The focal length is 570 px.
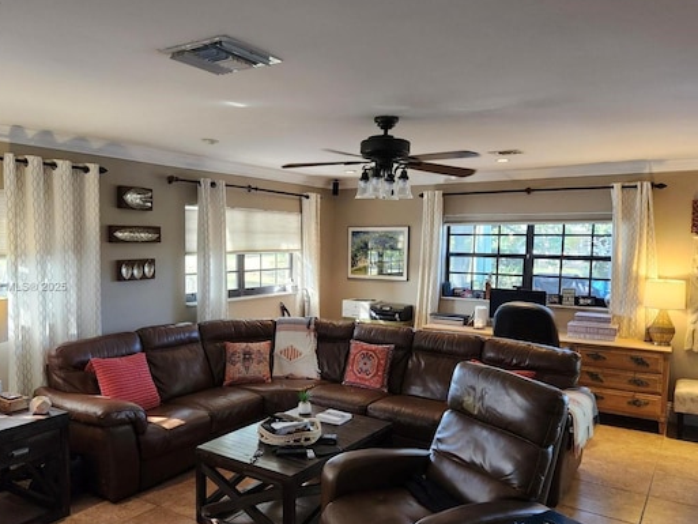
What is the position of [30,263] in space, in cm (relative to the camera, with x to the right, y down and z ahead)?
(-223, 1, 388)

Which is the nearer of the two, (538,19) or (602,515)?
(538,19)

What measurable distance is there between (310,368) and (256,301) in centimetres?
142

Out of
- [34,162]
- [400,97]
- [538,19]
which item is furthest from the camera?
[34,162]

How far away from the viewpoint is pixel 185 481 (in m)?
3.82

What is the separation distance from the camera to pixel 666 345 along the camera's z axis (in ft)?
17.0

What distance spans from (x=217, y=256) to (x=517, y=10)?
395 cm

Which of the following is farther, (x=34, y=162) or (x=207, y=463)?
(x=34, y=162)

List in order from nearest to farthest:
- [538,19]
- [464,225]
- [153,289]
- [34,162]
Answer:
[538,19], [34,162], [153,289], [464,225]

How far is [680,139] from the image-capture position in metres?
4.23

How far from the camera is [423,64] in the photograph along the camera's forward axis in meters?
2.45

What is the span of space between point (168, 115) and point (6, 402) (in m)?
1.96

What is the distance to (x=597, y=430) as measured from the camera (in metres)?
5.12

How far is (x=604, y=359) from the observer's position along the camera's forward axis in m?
5.18

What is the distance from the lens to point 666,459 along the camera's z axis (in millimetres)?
4458

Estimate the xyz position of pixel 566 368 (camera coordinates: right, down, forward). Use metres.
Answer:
(1.55, 0.76, 4.07)

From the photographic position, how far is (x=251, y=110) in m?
3.31

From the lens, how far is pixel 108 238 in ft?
14.8

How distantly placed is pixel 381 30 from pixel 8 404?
2.94m

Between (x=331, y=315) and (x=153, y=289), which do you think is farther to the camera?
(x=331, y=315)

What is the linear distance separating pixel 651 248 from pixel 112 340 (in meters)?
4.82

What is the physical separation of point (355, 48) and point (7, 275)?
2951 millimetres

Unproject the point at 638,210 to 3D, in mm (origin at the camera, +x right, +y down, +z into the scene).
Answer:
(2690, -475, 5391)
